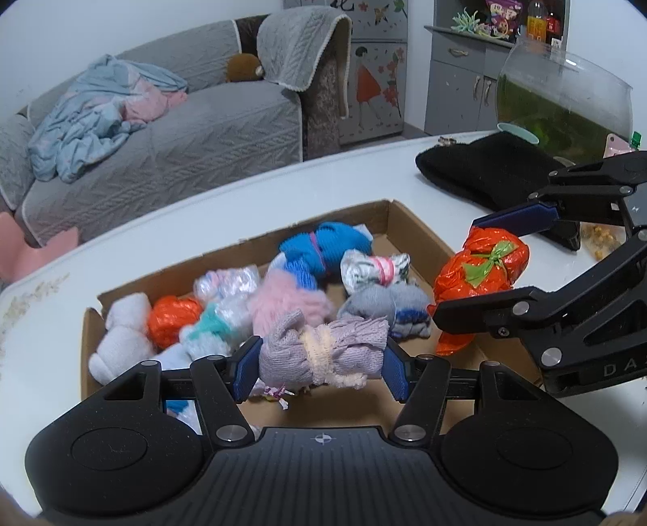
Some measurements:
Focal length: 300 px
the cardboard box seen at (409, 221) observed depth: 279 mm
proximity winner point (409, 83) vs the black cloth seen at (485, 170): the black cloth seen at (485, 170)
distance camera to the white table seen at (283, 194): 404 mm
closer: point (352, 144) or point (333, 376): point (333, 376)
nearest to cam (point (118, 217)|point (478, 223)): point (478, 223)
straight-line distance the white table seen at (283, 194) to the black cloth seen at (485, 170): 280 mm
